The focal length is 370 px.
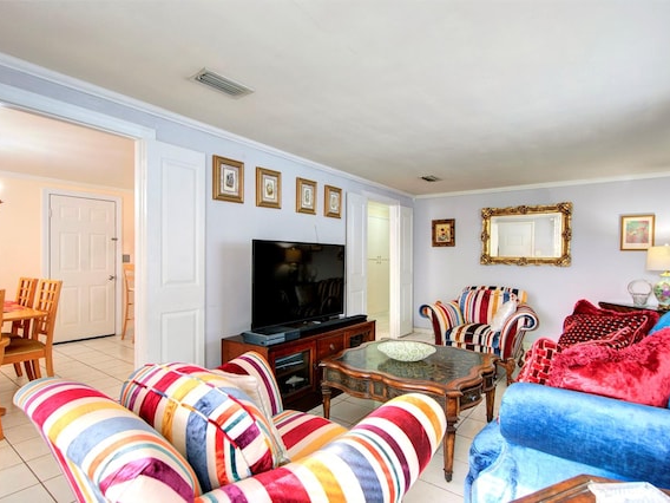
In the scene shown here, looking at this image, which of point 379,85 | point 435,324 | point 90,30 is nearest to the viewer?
point 90,30

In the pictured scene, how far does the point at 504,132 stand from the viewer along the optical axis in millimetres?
3051

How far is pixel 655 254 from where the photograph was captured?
3.87 m

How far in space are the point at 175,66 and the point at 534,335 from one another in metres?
5.11

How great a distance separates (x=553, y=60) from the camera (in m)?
1.95

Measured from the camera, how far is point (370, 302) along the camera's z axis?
7.09m

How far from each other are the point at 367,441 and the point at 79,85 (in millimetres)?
2491

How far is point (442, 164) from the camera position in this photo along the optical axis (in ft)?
13.4

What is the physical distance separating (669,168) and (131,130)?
526 cm

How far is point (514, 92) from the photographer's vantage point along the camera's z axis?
2.32 m

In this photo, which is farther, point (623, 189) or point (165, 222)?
point (623, 189)

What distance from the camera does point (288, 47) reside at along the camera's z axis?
6.03 feet

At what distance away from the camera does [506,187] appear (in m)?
5.20

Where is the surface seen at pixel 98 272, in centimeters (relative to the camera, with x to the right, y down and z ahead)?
(-348, 30, 545)

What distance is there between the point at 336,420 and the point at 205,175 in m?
2.16

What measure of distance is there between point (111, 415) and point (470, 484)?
1.52 metres

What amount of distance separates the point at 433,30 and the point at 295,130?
1538mm

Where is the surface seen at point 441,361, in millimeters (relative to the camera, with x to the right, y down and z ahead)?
(745, 771, 2617)

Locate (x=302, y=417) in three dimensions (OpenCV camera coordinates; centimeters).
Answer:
(-15, 76, 171)

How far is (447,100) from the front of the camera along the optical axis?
2.45m

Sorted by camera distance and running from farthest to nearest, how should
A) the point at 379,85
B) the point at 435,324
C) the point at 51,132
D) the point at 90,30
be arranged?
the point at 435,324
the point at 51,132
the point at 379,85
the point at 90,30

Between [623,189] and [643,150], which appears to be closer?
[643,150]

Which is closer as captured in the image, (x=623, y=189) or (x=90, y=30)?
(x=90, y=30)
